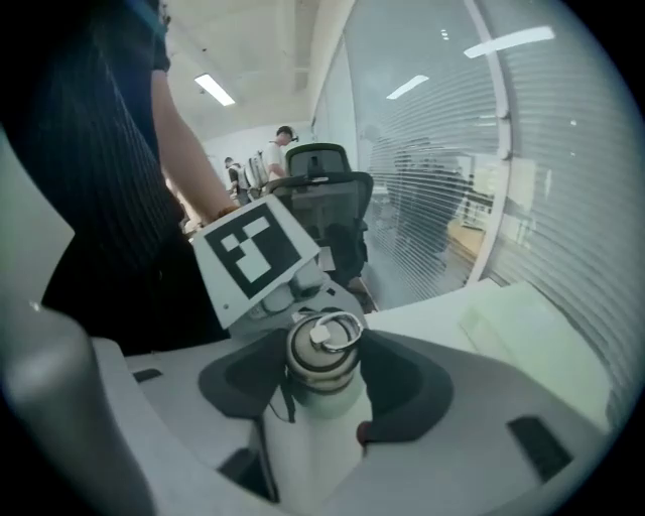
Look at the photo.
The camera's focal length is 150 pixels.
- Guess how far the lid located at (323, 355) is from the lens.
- I'd estimate 8.6cm.
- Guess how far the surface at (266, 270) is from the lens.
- I'd estimate 10.1cm.
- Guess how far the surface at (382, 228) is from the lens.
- I'd estimate 96.9cm.
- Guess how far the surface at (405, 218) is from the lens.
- I'd estimate 71.9cm.
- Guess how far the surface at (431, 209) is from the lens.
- I'd estimate 53.0cm.
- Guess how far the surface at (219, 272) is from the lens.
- I'd estimate 8.5cm.
